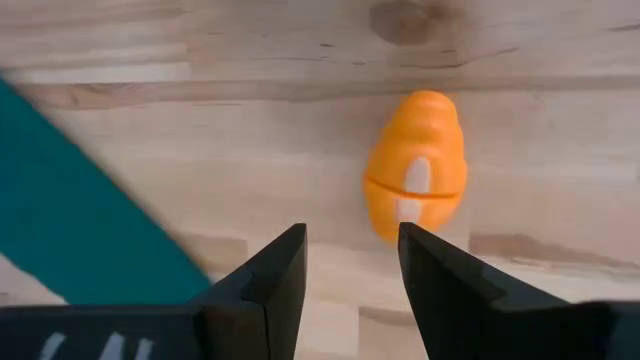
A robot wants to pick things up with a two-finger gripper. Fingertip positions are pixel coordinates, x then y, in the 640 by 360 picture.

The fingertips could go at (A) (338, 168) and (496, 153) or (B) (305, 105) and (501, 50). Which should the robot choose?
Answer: A

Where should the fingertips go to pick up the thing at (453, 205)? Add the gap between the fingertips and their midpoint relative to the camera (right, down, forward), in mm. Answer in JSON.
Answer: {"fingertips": [[343, 154], [491, 156]], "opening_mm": 65, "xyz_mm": [39, -12, 148]}

